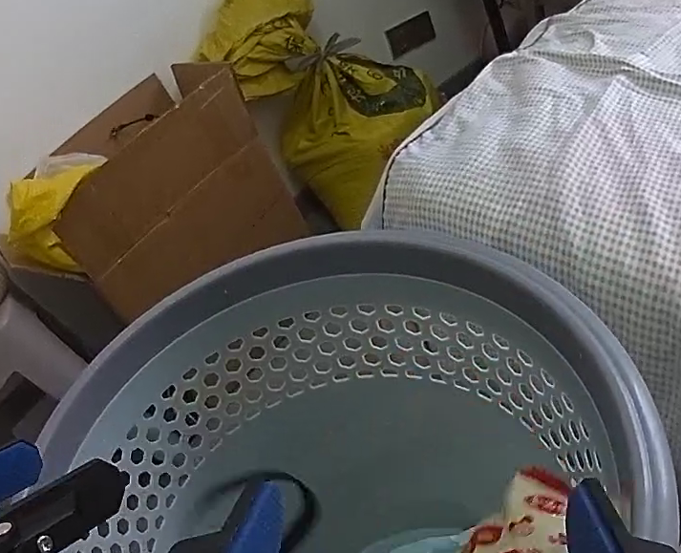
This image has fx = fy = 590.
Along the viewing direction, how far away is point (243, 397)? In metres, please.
Around 0.317 metres
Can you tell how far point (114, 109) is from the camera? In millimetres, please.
Around 1109 millimetres
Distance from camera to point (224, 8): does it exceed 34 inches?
Yes
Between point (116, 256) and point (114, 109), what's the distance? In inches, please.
Around 15.1 inches
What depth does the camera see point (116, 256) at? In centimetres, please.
Around 90.4 centimetres
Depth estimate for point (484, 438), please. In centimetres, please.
Around 29.9 centimetres
